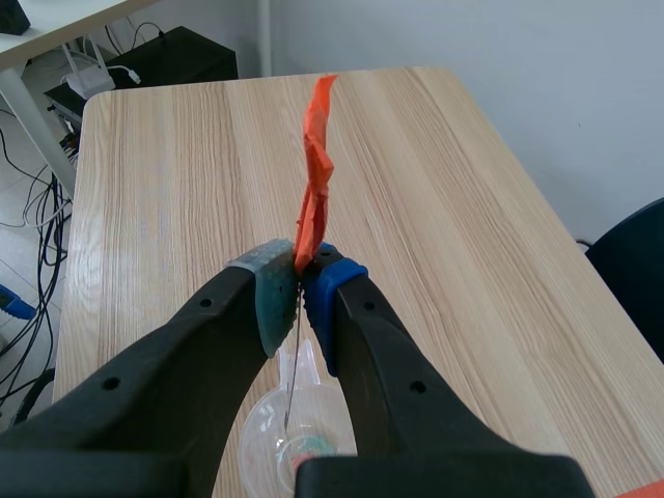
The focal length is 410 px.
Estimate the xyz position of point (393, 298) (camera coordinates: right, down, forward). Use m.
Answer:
(0.061, 0.057, 0.449)

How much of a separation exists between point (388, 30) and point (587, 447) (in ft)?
3.45

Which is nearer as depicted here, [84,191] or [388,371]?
[388,371]

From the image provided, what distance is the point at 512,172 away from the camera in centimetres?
57.7

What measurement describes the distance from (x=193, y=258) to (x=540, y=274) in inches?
15.86

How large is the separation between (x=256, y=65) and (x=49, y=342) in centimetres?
121.3

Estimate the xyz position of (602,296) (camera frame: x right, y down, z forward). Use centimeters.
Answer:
(30.9, 5.8, 47.1)

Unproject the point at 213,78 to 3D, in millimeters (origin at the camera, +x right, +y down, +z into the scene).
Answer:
(-324, -436, 1043)

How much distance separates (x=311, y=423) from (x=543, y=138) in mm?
822

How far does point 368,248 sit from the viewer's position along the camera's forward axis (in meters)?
0.48

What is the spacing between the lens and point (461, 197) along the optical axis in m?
0.54

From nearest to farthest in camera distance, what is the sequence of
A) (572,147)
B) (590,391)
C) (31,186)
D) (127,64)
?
(590,391) < (572,147) < (127,64) < (31,186)

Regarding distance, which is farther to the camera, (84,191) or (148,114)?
(148,114)

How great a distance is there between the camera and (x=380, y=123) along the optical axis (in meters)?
0.61

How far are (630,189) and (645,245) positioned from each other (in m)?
0.40

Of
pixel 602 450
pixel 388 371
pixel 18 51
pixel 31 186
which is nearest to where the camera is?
pixel 388 371

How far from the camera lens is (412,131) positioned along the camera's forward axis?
60.7cm

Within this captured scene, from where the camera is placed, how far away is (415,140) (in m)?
0.60

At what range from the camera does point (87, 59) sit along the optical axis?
99.4 cm

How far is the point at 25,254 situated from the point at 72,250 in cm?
121.9

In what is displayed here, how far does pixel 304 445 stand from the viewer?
1.167 feet

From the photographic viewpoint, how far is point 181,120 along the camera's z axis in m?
0.56

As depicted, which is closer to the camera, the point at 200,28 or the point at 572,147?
the point at 572,147
